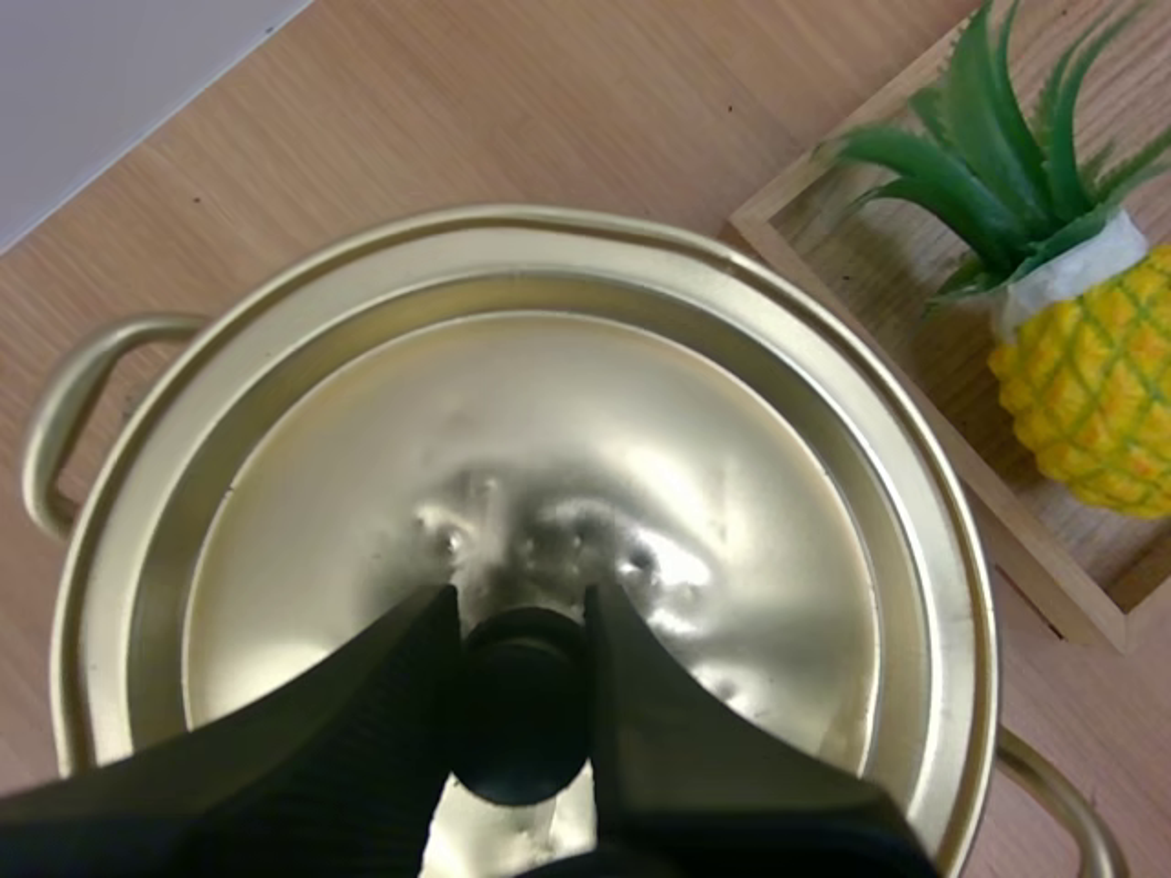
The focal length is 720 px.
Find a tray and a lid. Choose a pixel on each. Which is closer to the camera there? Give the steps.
Tray: at (1091, 567), depth ≈ 20.5 cm
Lid: at (522, 406), depth ≈ 14.0 cm
Compare the depths: 14.0 < 20.5
Answer: lid
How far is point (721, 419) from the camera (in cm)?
14.1
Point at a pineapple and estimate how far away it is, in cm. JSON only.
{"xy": [1074, 282], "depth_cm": 16.1}
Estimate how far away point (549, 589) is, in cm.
13.9
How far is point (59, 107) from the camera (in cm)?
21.5
